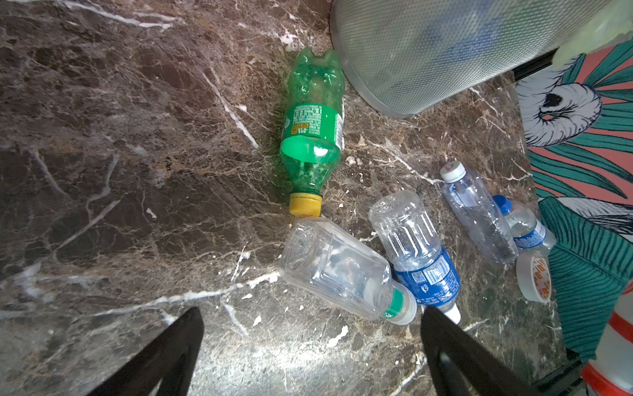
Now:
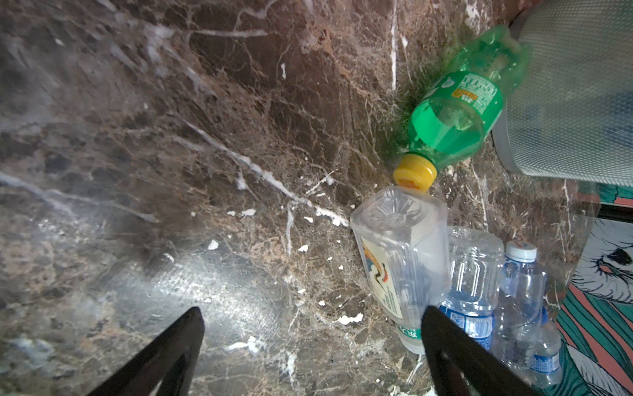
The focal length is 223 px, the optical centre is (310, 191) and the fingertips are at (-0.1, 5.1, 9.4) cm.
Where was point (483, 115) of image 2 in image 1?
[321, 133]
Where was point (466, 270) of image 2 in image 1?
[400, 235]
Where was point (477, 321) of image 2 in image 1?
[432, 267]
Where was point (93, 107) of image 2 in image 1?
[9, 367]
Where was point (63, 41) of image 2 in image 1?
out of view
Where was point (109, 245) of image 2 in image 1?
out of view
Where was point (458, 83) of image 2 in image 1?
[292, 120]
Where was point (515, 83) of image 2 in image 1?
[337, 89]
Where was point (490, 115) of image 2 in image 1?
[328, 128]
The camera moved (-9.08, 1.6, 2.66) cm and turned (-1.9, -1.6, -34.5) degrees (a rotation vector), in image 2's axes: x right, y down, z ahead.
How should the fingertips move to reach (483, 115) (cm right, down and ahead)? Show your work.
In image 1: (321, 133)
Lens distortion: small
Corrected for the turn = (321, 133) rotated by (1.9, 1.6, 34.5) degrees = (360, 144)
Disparity in x = 360 - 483 = -123 px
Pixels from centre = 360 - 310 = 50 px
Depth = (focal length · move right - pixels from centre · move ahead) / disparity = (223 · (-9.08) - 50 · 2.66) / (-123) = (-2024.84 - 133) / (-123) = -2157.84 / (-123) = 17.5 cm
Right of the camera ≈ 13.7 cm
Down from the camera ≈ -5.6 cm
Offset = (right, down, depth) - fingertips = (13.7, -5.6, 17.5) - (-0.1, 5.1, 9.4) = (13.8, -10.7, 8.1) cm
Between the fingers? no
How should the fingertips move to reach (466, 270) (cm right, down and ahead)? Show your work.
In image 1: (400, 235)
Lens distortion: small
Corrected for the turn = (400, 235) rotated by (1.9, 1.6, 34.5) degrees = (367, 273)
Disparity in x = 367 - 466 = -99 px
Pixels from centre = 367 - 310 = 57 px
Depth = (focal length · move right - pixels from centre · move ahead) / disparity = (223 · (-9.08) - 57 · 2.66) / (-99) = (-2024.84 - 151.62) / (-99) = -2176.46 / (-99) = 22.0 cm
Right of the camera ≈ 15.6 cm
Down from the camera ≈ 7.3 cm
Offset = (right, down, depth) - fingertips = (15.6, 7.3, 22.0) - (-0.1, 5.1, 9.4) = (15.7, 2.2, 12.6) cm
Between the fingers? no
